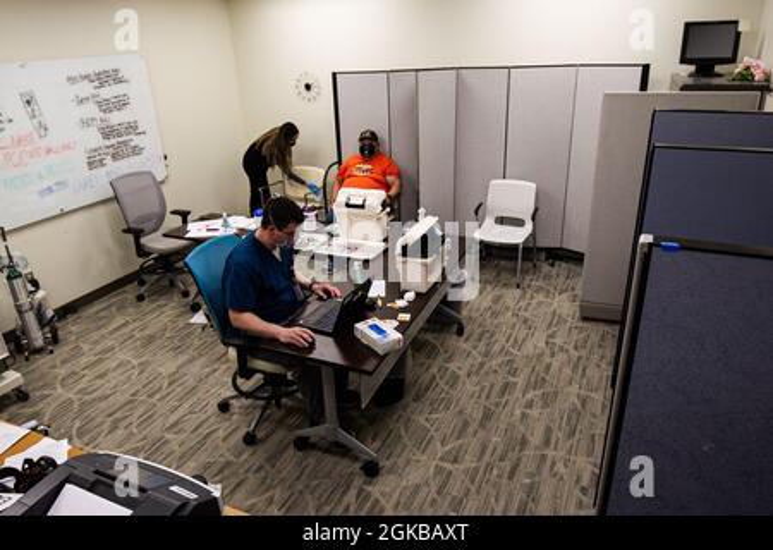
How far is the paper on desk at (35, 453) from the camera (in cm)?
196.1
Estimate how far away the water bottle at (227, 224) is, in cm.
447.3
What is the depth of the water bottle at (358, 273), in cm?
333.9
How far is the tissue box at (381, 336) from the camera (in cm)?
252.1
